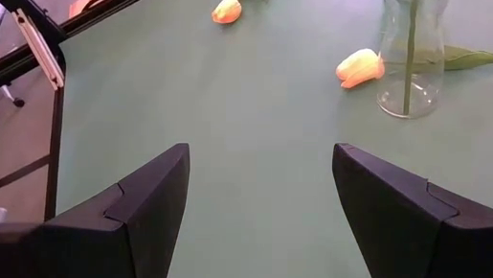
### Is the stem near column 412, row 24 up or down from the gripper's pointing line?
up

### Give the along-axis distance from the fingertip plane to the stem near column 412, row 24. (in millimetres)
144

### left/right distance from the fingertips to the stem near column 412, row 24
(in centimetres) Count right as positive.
11.9

